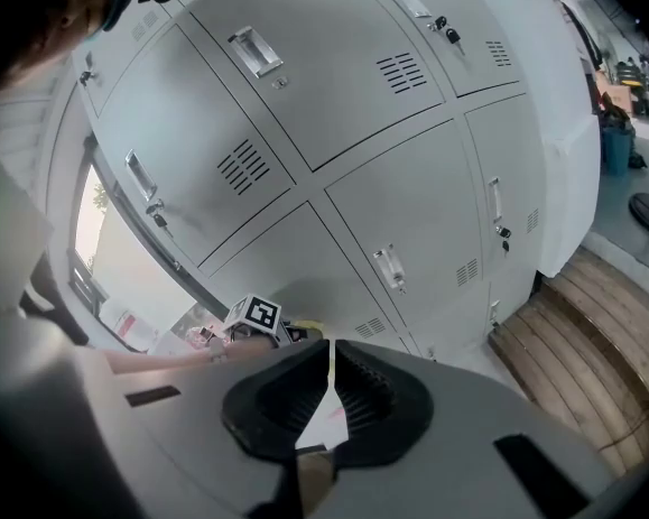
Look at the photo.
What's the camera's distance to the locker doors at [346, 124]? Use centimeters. 21.0 centimeters, roughly.
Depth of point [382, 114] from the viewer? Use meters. Its depth is about 0.202 meters.
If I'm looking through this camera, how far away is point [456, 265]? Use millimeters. That's 338 millimeters.
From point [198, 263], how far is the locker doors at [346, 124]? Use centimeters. 36.6 centimeters
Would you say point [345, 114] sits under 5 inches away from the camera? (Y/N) N.
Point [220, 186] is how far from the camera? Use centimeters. Roughly 24.3 centimeters.
